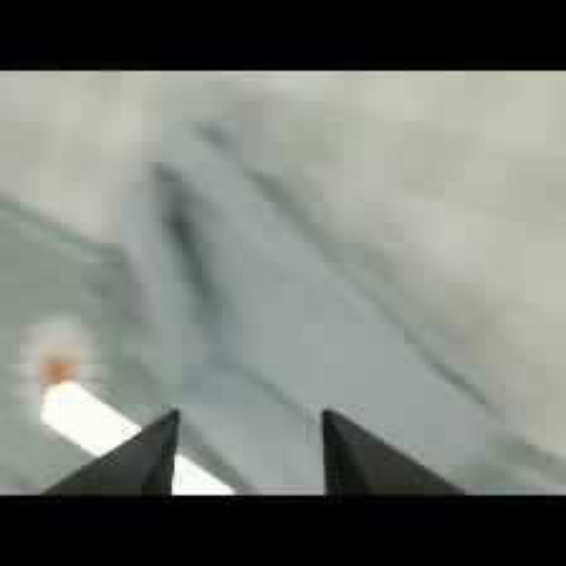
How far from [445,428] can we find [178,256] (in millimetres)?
238

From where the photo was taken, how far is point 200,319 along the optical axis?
459 mm

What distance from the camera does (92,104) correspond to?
0.50 metres

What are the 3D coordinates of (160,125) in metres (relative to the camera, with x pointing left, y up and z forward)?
(0.068, 0.152, 0.464)

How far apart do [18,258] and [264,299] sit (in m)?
0.28

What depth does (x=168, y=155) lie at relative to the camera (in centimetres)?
46.1

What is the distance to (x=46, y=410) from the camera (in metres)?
0.57

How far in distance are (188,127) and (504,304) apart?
0.26 m

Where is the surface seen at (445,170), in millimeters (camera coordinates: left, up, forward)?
(-121, 87, 349)

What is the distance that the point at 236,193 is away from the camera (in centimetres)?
43.1

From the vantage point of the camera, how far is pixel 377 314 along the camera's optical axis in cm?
38.3

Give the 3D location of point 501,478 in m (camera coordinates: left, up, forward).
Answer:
(-0.155, -0.100, 0.353)

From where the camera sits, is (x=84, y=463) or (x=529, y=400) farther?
(x=84, y=463)

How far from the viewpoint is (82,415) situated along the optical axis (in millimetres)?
543

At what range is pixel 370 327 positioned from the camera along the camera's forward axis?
386 mm

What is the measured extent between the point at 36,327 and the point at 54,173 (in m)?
0.15

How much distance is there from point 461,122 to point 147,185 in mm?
247

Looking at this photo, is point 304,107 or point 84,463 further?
point 84,463

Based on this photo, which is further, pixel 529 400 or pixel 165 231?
pixel 165 231

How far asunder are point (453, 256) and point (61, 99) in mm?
371

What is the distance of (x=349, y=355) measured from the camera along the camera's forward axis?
396mm
